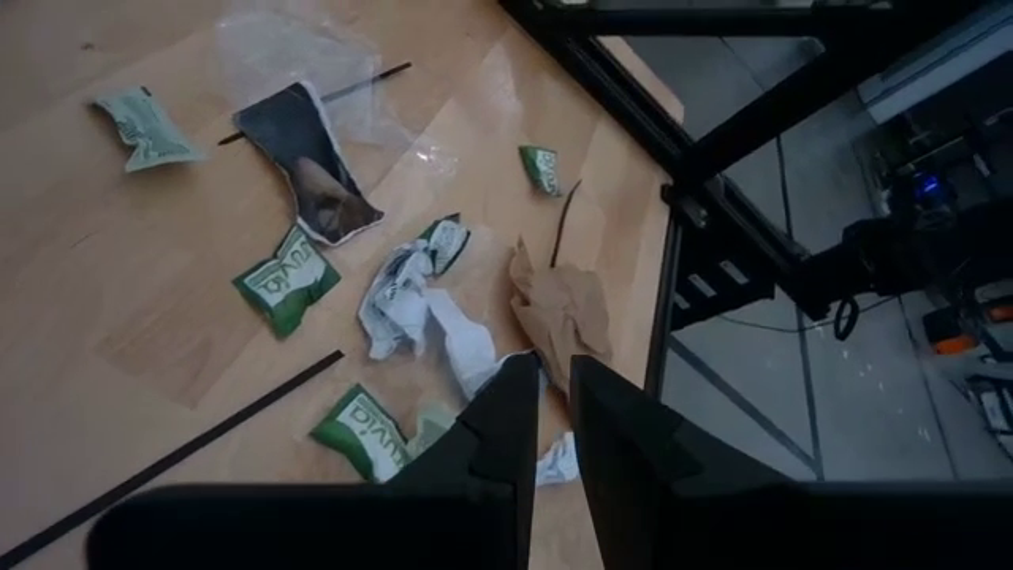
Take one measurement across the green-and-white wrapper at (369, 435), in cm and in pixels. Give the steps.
Physical span ≈ 2.6 cm
Opposite edges: (347, 458), (388, 417)
Apparent span = √((388 - 347)² + (458 - 417)²) = 58 px
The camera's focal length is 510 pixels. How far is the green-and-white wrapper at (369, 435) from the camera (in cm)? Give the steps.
Distance = focal length × physical span / apparent span = 510 × 2.6 / 58 = 22.9 cm
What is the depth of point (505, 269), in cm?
35.9
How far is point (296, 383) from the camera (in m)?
0.24
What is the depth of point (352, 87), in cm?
34.1
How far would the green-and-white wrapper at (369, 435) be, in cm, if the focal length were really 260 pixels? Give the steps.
Distance = focal length × physical span / apparent span = 260 × 2.6 / 58 = 11.7 cm
